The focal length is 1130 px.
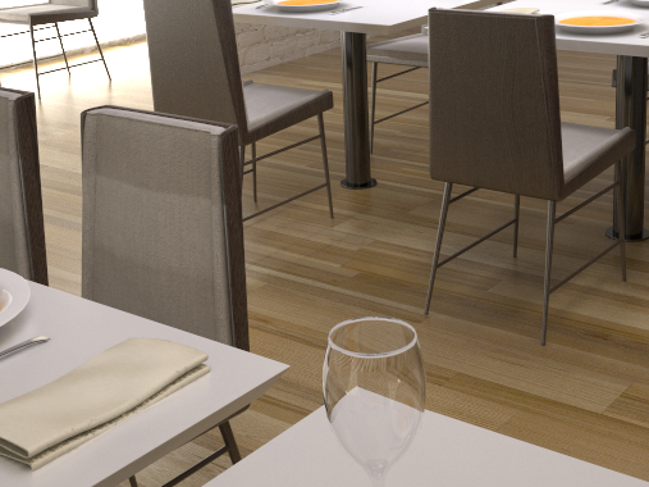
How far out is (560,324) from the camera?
10.8 ft

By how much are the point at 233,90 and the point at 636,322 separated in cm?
143

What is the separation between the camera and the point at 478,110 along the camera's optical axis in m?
3.10

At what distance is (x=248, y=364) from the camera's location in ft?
4.66

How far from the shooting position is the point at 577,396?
2.90 m

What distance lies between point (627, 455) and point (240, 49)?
14.9 ft

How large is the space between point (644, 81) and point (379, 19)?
0.90 m

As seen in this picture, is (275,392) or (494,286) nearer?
(275,392)

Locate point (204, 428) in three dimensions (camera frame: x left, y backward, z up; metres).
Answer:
(0.14, -1.34, -0.21)

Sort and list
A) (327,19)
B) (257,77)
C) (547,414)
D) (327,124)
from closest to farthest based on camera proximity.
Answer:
(547,414) → (327,19) → (327,124) → (257,77)

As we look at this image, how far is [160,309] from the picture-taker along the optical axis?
2.09m

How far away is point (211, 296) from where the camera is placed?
6.62 ft

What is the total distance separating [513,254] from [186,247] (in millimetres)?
1961

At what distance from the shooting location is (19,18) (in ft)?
20.5

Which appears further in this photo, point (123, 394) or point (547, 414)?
point (547, 414)

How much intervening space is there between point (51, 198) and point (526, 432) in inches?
99.4

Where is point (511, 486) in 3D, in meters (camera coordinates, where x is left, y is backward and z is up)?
(-0.18, -1.15, -0.24)

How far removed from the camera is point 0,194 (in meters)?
2.34

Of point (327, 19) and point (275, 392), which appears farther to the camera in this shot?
point (327, 19)

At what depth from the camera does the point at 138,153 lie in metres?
2.05

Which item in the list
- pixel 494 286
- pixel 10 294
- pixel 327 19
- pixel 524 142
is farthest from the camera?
pixel 327 19

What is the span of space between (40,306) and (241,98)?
2.15 meters

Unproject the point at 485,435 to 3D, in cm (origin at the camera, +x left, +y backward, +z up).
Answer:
(-17, -124, -20)
